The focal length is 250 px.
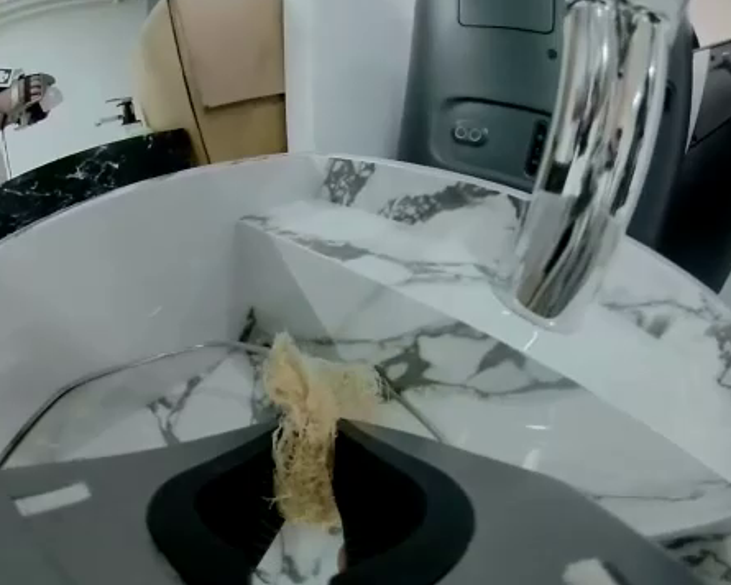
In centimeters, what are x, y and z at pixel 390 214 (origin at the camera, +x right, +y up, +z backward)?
(2.0, 6.0, -18.9)

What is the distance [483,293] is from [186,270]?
0.631ft

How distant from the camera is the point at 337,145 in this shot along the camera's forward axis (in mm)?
555

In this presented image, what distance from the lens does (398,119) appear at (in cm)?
69.7

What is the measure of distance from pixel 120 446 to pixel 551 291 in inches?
11.77

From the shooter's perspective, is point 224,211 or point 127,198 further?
point 224,211

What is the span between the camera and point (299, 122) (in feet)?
1.595

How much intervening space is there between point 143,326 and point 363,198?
197 millimetres

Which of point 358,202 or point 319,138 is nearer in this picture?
point 358,202

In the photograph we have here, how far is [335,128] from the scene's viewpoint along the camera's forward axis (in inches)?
20.81

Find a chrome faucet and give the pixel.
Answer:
(588,138)

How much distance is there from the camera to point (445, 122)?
1.344ft

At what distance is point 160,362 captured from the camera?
0.158 metres

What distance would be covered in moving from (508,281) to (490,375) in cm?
4.8

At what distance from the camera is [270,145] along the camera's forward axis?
527 mm

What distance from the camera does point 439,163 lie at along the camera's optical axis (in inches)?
17.73

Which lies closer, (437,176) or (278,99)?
(437,176)

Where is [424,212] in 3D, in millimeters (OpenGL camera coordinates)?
(42, 56, -173)
